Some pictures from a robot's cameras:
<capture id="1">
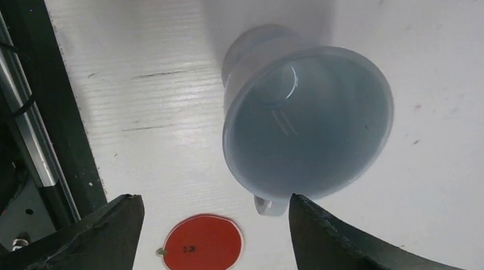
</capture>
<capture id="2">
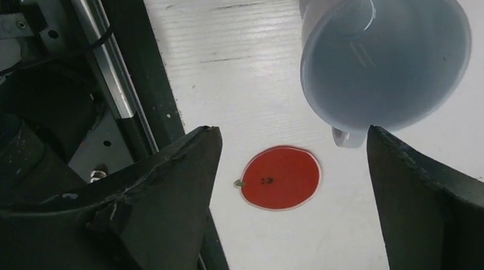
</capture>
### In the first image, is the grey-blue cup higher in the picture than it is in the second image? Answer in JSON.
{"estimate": "no"}

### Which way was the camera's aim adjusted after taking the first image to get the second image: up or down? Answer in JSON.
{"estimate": "down"}

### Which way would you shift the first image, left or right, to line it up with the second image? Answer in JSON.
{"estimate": "right"}

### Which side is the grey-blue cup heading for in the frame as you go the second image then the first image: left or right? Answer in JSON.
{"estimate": "left"}

